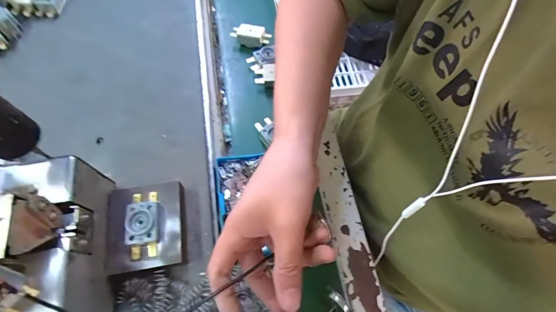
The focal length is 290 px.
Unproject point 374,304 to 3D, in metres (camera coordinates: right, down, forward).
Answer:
(0.103, 0.158, 0.305)

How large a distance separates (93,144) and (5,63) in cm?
17.0

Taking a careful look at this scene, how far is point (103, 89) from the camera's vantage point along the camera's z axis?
359mm

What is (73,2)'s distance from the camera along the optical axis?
1.363 feet

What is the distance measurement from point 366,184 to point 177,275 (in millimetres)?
240

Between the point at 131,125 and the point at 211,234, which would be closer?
the point at 211,234

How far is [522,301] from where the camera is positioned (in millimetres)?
208

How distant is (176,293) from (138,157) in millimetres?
152

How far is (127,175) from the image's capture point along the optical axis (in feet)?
1.038

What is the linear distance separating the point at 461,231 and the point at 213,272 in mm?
217

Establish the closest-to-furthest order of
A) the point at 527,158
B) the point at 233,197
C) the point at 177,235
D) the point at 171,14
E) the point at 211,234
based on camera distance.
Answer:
the point at 527,158
the point at 177,235
the point at 211,234
the point at 233,197
the point at 171,14

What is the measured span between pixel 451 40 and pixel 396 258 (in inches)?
9.34

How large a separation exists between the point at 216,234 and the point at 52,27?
364 millimetres

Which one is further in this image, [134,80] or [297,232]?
[134,80]

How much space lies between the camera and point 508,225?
21.4 centimetres

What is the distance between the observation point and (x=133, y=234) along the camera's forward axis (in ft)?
0.849

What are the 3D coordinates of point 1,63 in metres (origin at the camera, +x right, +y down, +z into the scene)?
(-0.349, -0.117, 0.363)

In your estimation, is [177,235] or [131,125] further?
[131,125]

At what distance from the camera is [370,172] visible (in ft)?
1.160

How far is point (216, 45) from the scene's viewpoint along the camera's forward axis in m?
0.458

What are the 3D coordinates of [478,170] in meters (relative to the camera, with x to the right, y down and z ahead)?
(0.162, 0.012, 0.230)

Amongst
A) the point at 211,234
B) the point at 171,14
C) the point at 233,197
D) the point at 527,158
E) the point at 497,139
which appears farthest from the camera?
the point at 171,14

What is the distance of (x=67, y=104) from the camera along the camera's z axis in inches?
13.81
